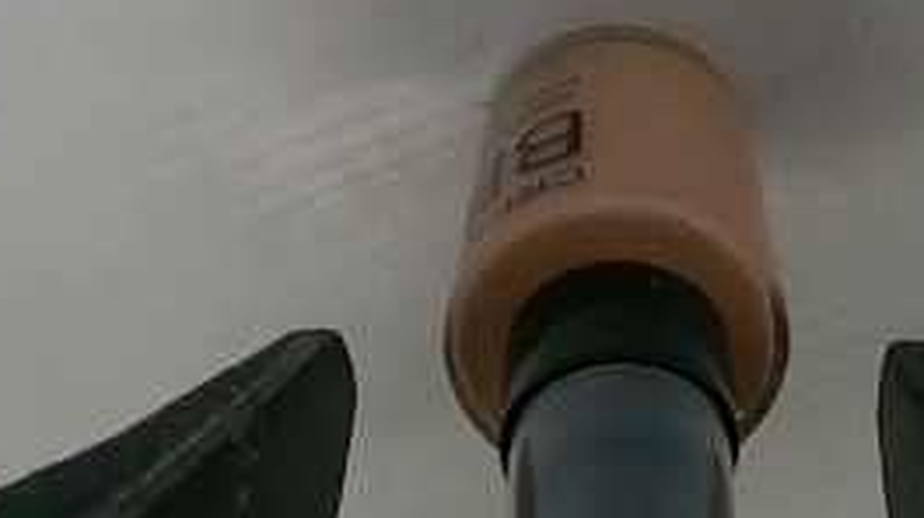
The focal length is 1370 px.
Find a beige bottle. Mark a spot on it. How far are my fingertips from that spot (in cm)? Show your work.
Where the fingertips would meet: at (614, 364), depth ≈ 14.9 cm
Beige bottle: at (621, 316), depth ≈ 12.7 cm
Forward = object depth - fingertip depth = 12.7 - 14.9 = -2.2 cm
Right of the fingertips ≈ 0.1 cm
Down from the fingertips ≈ -0.7 cm
Straight-line distance = sqrt(forward^2 + right^2 + down^2) = sqrt((-2.2)^2 + 0.1^2 + (-0.7)^2) = 2.3 cm
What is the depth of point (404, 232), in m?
0.191
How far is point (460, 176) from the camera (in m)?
0.188
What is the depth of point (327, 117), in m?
0.183
